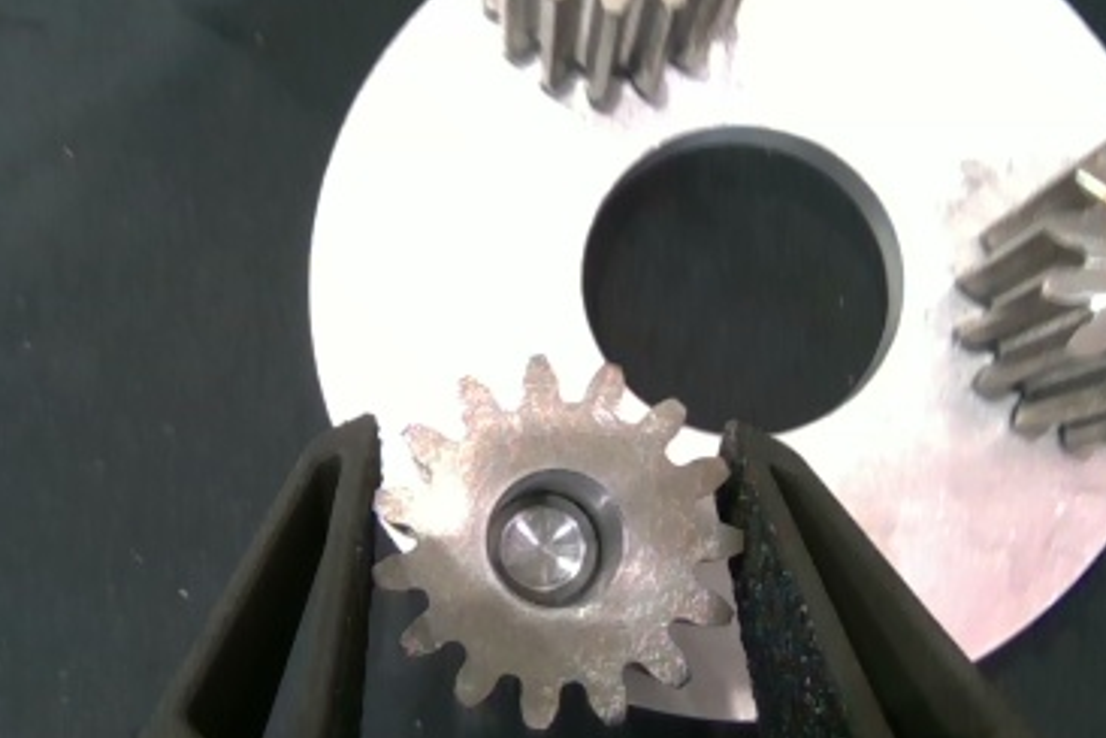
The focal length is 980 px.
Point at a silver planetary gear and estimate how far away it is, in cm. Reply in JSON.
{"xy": [608, 4], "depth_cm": 14.3}
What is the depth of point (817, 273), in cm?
16.9
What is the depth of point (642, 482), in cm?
11.1
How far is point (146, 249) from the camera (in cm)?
17.1
